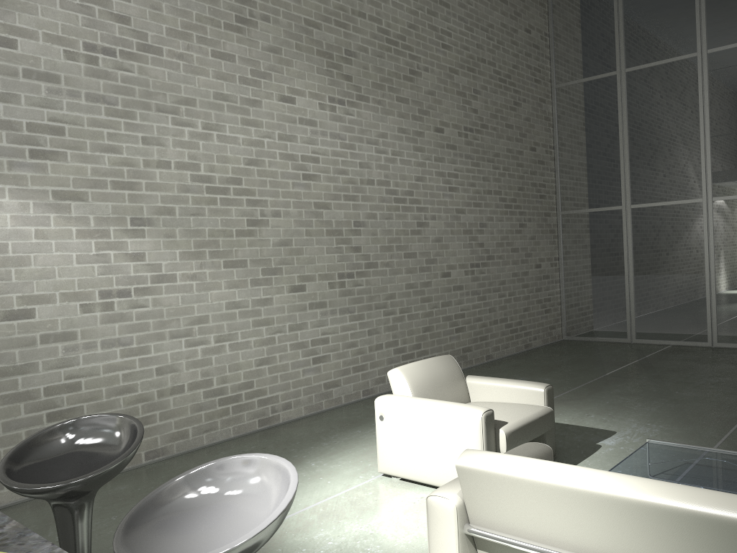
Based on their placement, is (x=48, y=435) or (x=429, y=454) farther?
(x=429, y=454)

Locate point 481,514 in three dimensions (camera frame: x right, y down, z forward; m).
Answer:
(0.42, 0.89, 2.38)

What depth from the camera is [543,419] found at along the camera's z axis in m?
4.08

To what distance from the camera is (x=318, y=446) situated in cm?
502

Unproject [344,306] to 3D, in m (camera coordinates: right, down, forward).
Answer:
(-0.24, 0.30, 6.41)

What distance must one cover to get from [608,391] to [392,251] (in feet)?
8.66

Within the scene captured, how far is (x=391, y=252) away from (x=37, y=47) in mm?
3893

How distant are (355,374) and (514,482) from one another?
4.34 meters

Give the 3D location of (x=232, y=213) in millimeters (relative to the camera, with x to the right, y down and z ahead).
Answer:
(-1150, -534, 5408)

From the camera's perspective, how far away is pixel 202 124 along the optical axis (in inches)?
205

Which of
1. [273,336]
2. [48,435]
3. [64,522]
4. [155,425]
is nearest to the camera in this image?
[64,522]

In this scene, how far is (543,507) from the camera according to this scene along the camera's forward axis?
218 centimetres

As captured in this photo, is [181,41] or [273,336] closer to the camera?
[181,41]

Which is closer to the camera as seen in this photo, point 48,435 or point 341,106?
point 48,435

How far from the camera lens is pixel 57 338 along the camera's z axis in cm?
430

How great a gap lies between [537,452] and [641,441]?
2241 mm

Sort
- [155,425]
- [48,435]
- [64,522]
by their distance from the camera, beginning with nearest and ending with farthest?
[64,522] < [48,435] < [155,425]

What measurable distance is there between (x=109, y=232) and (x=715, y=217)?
7.70m

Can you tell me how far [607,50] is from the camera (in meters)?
9.44

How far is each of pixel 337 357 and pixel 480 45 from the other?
4782 mm

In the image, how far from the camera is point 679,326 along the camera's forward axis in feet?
29.5

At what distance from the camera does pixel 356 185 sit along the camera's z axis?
21.6ft

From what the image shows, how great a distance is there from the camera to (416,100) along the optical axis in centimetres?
738
